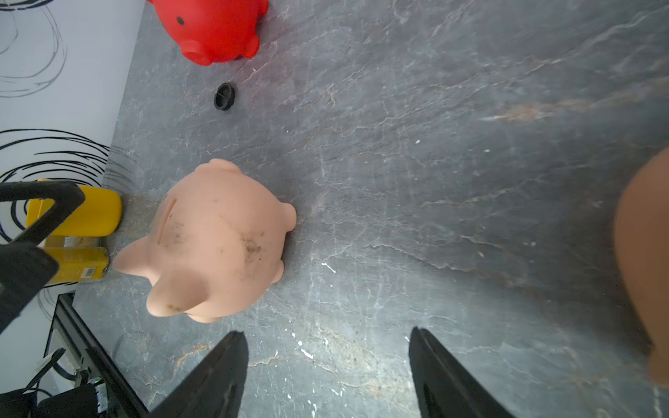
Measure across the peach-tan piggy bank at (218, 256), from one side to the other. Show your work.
Physical size ≈ 9.8 cm
Edges: (158, 208), (263, 293)
Apparent size = √((263 − 158)² + (293 − 208)²) = 135 px
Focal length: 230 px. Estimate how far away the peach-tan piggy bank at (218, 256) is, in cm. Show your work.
Depth = focal length × physical size ÷ apparent size = 230 × 9.8 ÷ 135 = 16.7 cm
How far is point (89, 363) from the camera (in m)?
0.386
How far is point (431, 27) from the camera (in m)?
0.191
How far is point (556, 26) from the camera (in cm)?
15.1
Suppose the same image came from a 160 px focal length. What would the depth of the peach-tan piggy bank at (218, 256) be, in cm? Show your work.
Depth = focal length × physical size ÷ apparent size = 160 × 9.8 ÷ 135 = 11.6 cm
